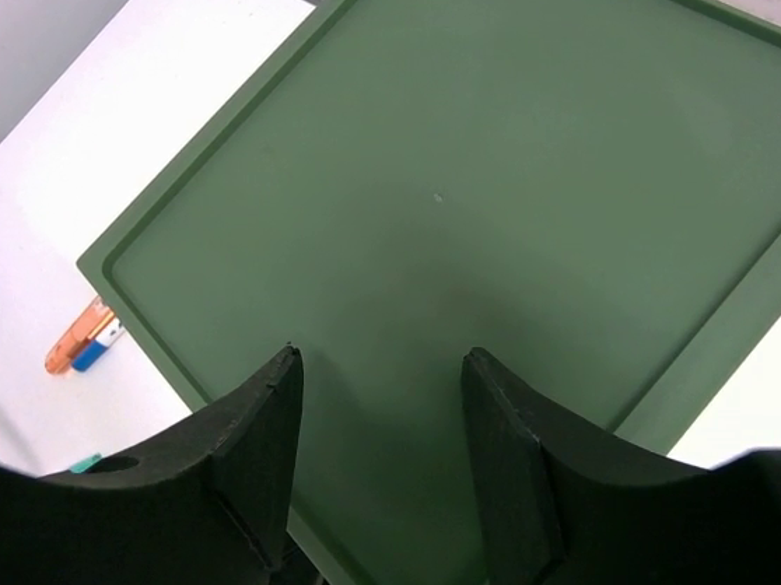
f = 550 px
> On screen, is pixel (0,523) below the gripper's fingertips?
Yes.
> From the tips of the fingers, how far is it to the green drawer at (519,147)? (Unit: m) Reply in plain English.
Close to 0.077 m.
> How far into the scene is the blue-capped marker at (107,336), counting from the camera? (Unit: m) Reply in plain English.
Somewhere near 0.447 m.
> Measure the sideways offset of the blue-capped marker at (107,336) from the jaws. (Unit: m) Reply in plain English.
Estimate: 0.229 m left.
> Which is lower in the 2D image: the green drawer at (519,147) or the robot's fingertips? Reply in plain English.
In the 2D image, the robot's fingertips appear lower than the green drawer at (519,147).
